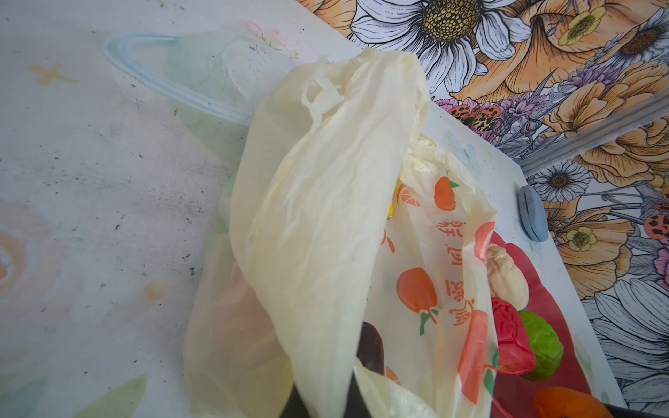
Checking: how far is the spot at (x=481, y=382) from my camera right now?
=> 14.8 cm
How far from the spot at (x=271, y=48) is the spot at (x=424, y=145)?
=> 24.0 cm
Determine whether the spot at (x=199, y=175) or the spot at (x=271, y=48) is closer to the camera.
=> The spot at (x=199, y=175)
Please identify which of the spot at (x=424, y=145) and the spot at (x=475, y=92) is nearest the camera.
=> The spot at (x=424, y=145)
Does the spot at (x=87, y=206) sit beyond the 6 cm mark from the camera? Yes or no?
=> Yes
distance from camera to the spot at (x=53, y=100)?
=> 17.0 cm
